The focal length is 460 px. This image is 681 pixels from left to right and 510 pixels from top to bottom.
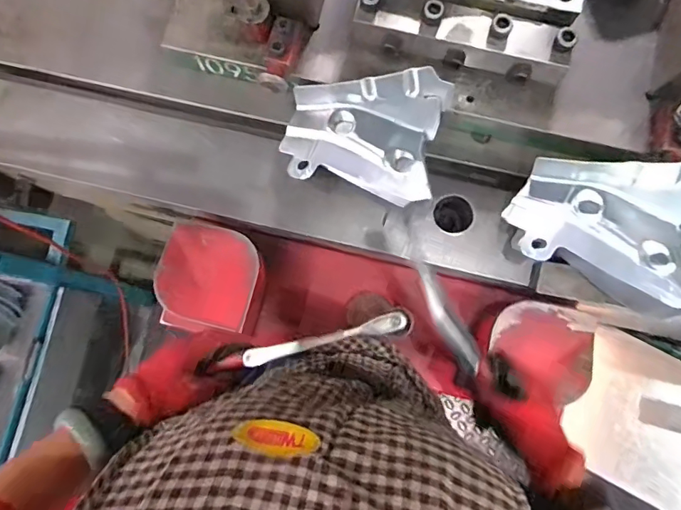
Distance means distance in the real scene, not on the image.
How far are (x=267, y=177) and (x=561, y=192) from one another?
0.36 m

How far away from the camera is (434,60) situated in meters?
0.56

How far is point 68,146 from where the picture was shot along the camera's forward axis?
0.63m

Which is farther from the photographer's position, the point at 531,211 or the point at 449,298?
the point at 449,298

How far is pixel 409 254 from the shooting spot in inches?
22.45

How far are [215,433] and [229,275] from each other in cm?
33.3

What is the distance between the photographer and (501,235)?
0.58m

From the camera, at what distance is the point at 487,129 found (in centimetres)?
59.2

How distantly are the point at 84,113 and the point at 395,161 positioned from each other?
0.43 meters

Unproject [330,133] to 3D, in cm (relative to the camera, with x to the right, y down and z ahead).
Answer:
(-1.3, -14.8, 56.0)

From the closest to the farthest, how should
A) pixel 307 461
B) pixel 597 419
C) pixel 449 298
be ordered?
1. pixel 307 461
2. pixel 449 298
3. pixel 597 419

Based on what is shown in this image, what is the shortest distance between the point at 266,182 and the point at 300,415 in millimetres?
389

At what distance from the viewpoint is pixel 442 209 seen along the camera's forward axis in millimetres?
623

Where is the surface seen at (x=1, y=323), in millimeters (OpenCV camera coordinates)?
(-617, 125, 837)

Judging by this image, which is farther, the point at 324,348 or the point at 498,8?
the point at 498,8

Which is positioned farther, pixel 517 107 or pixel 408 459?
pixel 517 107

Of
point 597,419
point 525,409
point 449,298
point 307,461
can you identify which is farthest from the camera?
point 597,419

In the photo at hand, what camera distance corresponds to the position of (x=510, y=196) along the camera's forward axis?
0.59 m

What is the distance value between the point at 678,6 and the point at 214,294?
64.3 cm

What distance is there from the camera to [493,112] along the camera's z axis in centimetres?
56.6

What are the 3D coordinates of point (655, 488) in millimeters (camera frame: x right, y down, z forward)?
(509, 378, 743)

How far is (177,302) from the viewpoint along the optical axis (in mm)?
557

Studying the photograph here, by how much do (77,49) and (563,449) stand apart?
0.78 metres
